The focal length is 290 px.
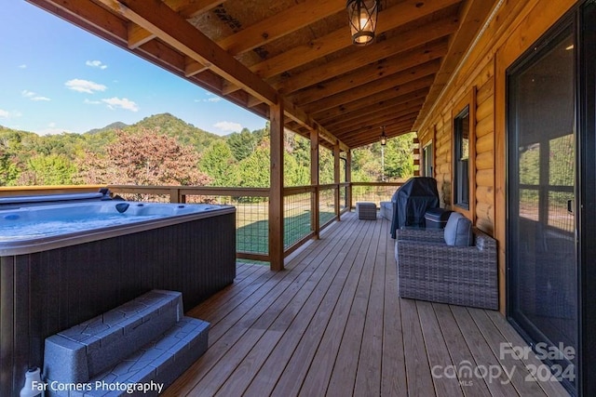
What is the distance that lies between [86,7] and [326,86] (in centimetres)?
306

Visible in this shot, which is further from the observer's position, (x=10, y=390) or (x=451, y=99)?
(x=451, y=99)

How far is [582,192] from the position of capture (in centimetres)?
137

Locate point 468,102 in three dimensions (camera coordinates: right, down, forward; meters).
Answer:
(1.94, -1.09, 3.27)

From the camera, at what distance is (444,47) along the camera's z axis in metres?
3.56

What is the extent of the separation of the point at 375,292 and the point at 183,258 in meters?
1.90

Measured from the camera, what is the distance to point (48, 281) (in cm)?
148

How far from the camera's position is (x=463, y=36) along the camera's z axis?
2.92 metres

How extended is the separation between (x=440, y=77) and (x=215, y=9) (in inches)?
129

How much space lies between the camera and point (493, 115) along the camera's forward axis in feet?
8.26

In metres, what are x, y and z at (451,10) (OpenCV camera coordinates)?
(1.54, -1.88, 2.88)

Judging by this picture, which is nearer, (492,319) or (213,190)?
(492,319)

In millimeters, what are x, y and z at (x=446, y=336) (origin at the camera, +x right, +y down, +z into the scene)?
(1077, 1000, 2088)

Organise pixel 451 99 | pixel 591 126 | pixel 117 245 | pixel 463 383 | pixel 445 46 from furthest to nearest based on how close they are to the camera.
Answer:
pixel 451 99
pixel 445 46
pixel 117 245
pixel 463 383
pixel 591 126

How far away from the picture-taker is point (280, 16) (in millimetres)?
2449

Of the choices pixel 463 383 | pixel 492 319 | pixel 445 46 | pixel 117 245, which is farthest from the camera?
pixel 445 46

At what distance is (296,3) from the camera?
2.38 meters

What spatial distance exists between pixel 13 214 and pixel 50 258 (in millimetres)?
2375

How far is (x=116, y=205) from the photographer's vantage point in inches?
155

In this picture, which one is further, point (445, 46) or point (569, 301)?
point (445, 46)

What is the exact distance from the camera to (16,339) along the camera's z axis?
1343 mm

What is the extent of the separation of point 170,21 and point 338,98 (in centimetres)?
334

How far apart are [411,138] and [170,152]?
49.1ft
